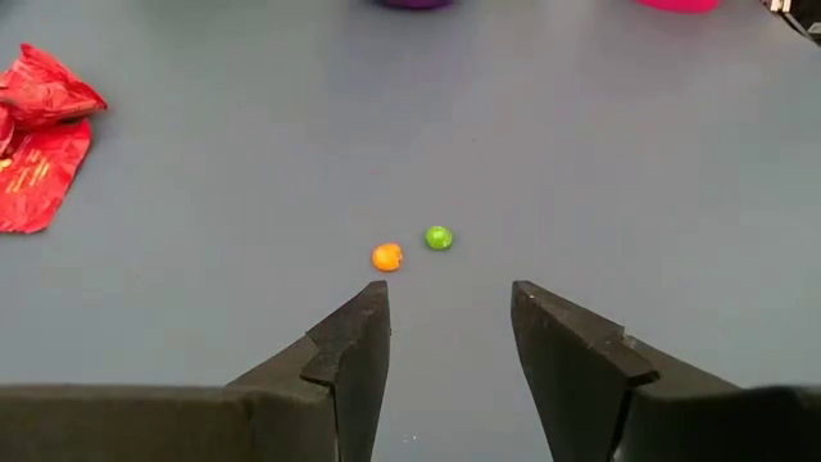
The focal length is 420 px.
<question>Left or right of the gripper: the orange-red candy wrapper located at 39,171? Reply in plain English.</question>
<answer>Left, judging by the image.</answer>
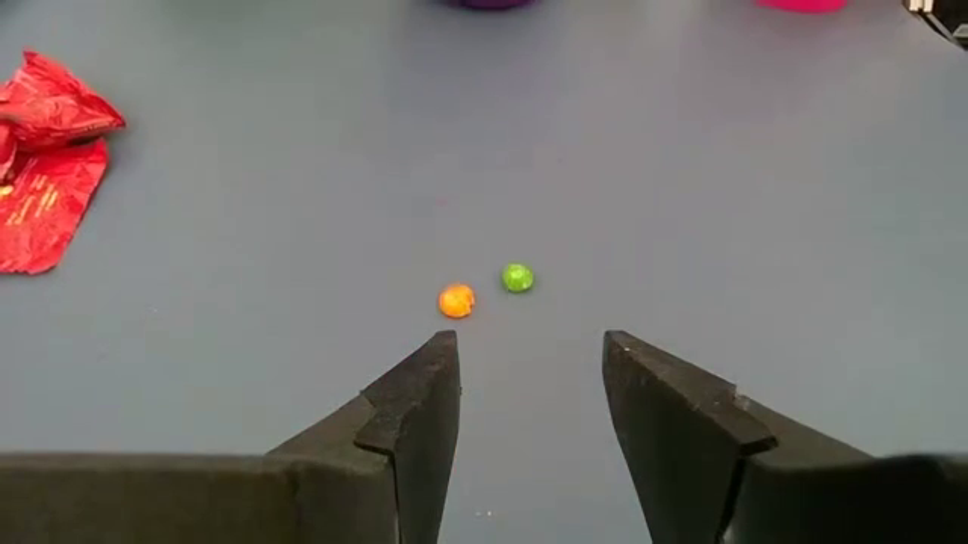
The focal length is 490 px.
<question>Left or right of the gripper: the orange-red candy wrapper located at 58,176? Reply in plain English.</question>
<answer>Left, judging by the image.</answer>
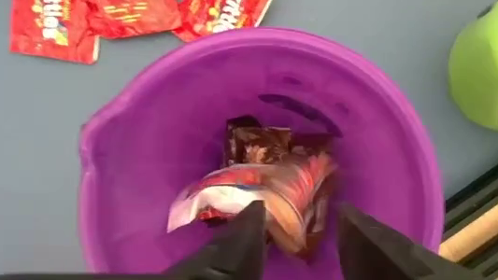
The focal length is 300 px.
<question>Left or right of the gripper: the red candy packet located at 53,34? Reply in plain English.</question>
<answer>Left, judging by the image.</answer>
